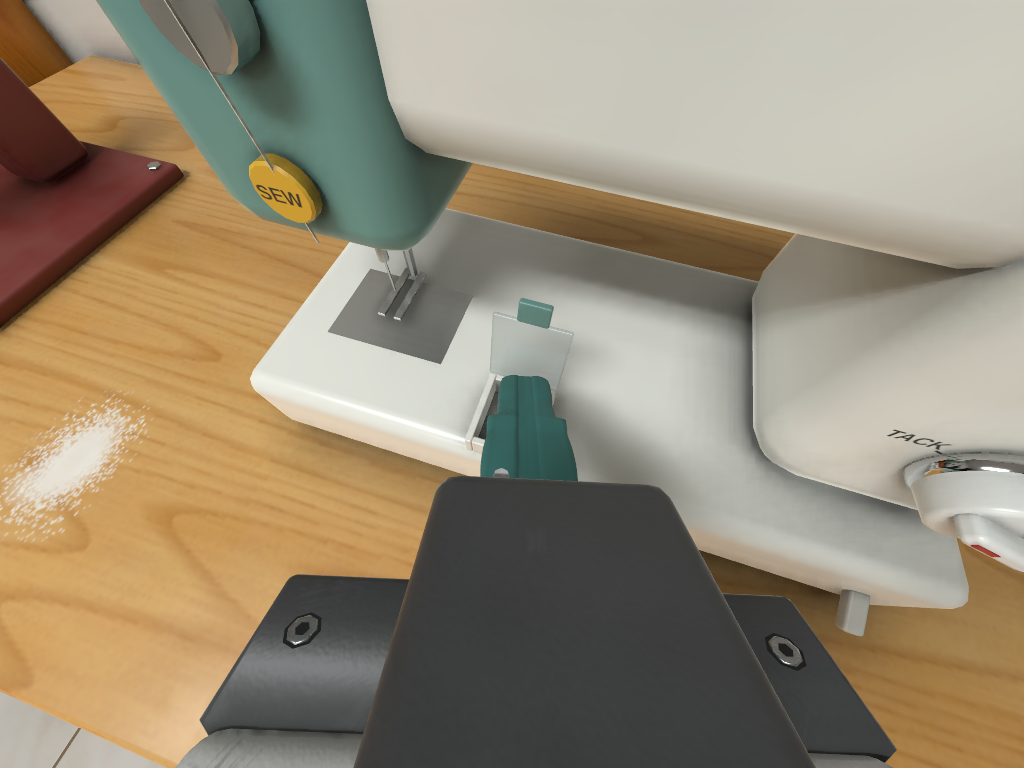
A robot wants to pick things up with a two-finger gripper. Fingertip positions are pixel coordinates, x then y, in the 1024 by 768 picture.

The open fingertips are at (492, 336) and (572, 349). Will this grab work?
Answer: Yes

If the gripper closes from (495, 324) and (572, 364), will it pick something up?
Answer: Yes

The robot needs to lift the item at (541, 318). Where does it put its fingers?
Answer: [[470, 338], [593, 349]]

